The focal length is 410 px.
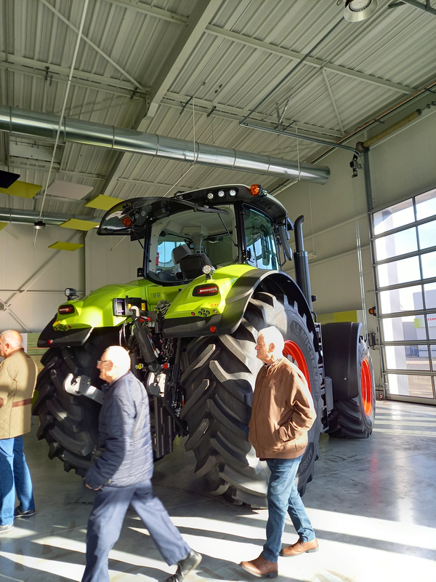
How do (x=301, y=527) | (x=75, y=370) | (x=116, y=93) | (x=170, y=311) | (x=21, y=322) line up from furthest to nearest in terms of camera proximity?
(x=21, y=322)
(x=116, y=93)
(x=75, y=370)
(x=170, y=311)
(x=301, y=527)

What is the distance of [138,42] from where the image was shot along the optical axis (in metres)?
6.57

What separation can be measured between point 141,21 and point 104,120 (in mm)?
2949

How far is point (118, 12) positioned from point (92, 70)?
1478 millimetres

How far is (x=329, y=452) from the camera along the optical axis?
4.62 metres

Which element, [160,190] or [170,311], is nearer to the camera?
[170,311]

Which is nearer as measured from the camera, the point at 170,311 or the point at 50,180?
the point at 170,311

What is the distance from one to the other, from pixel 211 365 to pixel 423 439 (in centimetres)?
384

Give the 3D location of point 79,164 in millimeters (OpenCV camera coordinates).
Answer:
(-3596, -3294, 10672)

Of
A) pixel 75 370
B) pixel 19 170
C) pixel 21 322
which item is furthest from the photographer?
pixel 21 322

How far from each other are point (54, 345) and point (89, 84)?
596 cm

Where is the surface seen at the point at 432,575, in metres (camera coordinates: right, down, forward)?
(1.12, 1.48, 2.14)

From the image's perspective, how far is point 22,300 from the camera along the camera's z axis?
14156 millimetres

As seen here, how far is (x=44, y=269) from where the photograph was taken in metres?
14.6

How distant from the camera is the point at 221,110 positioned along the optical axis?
8.68 metres

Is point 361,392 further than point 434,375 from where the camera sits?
No

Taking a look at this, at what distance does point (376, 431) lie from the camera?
5.65 meters

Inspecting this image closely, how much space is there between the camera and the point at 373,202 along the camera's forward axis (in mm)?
9500

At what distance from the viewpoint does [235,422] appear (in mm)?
2613

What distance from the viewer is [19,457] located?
10.3 ft

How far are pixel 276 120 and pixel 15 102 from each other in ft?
17.9

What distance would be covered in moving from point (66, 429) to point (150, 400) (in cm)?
78

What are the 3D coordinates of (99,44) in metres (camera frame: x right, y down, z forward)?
(-1.90, -3.94, 6.57)
